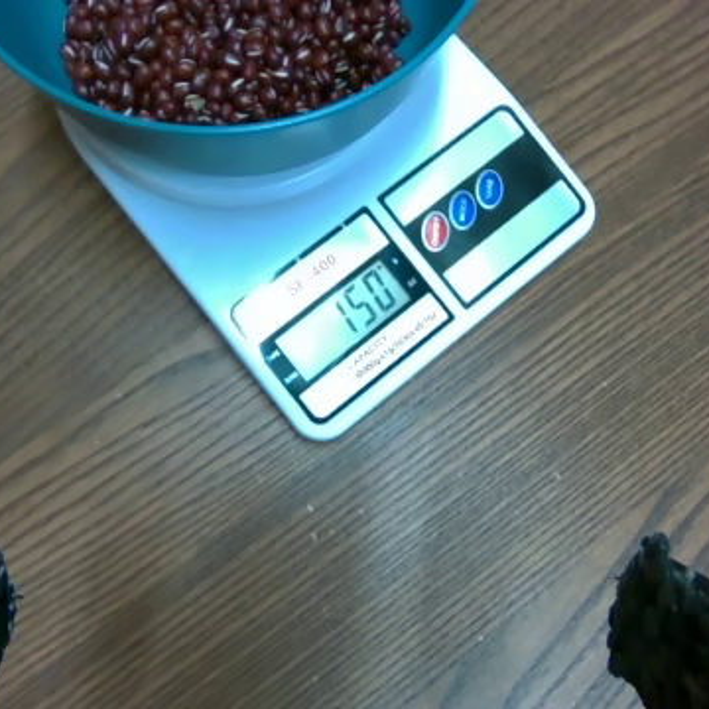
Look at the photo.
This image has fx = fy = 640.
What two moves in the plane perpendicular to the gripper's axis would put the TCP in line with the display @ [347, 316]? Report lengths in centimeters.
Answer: 0.8cm right, 2.1cm down
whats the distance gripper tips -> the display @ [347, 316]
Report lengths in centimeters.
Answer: 15.7cm
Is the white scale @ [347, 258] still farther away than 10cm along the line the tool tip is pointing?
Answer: yes
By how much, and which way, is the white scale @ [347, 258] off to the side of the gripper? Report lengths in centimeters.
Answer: 0.9cm right
